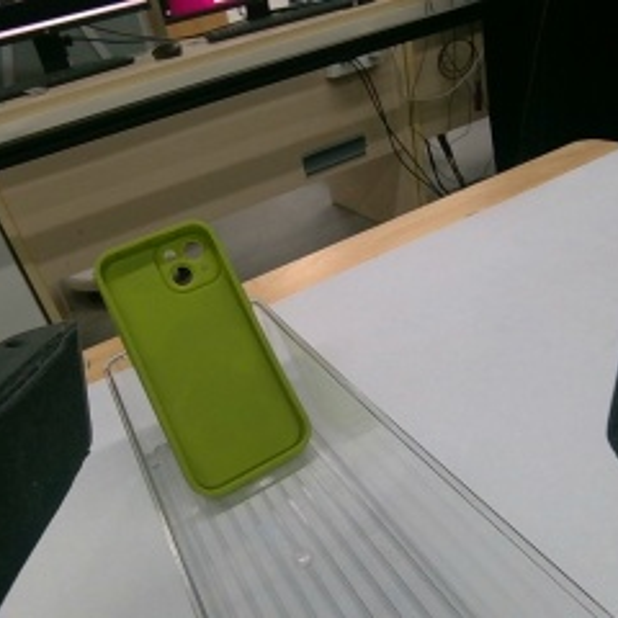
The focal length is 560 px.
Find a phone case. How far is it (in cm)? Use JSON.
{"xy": [227, 405], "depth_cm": 32.0}
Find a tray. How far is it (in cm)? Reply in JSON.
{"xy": [356, 534], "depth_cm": 27.2}
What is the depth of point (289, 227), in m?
2.21
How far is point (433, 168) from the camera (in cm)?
181.4
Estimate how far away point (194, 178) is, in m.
1.49
